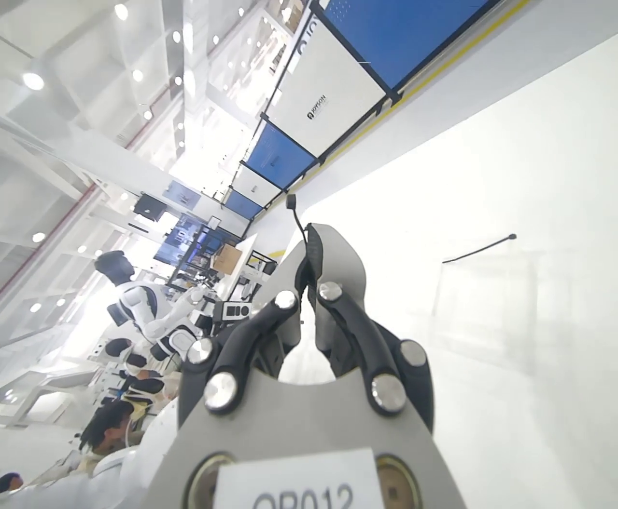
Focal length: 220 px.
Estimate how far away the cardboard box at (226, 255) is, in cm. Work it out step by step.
Actual size ≈ 22.7 cm
Edge pixels: (219, 271), (232, 246)
Apparent size = √((232 − 219)² + (271 − 246)²) = 28 px
Distance = focal length × actual size / apparent size = 220 × 22.7 / 28 = 178.4 cm
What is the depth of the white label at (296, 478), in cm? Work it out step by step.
Actual size ≈ 3.3 cm
Edge pixels: (217, 478), (377, 478)
Apparent size = 377 − 217 = 160 px
Distance = focal length × actual size / apparent size = 220 × 3.3 / 160 = 4.5 cm
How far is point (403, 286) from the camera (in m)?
0.330
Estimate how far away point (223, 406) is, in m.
0.054
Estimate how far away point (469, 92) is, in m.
1.377
